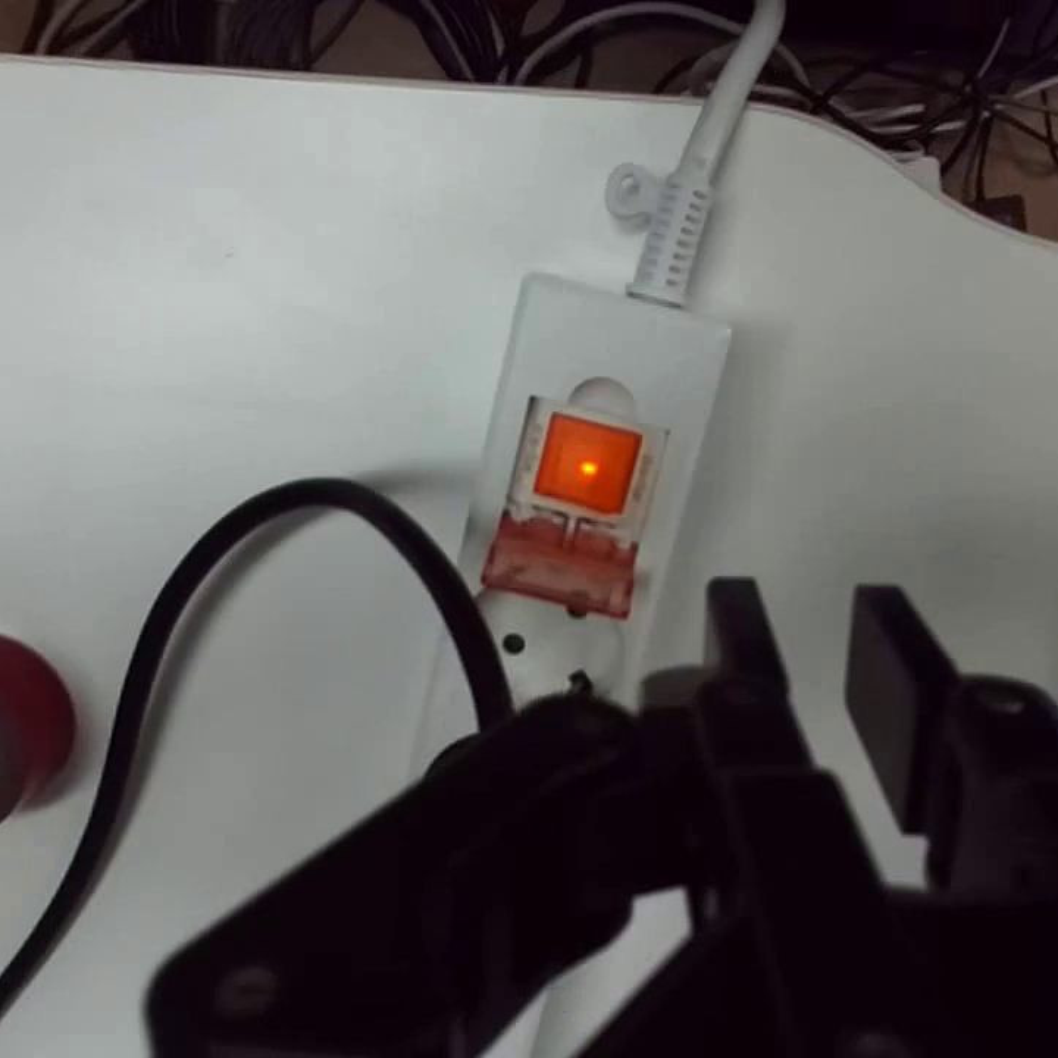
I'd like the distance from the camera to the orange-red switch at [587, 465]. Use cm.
Maybe 26.0 centimetres.
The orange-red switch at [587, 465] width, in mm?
Around 23 millimetres across.
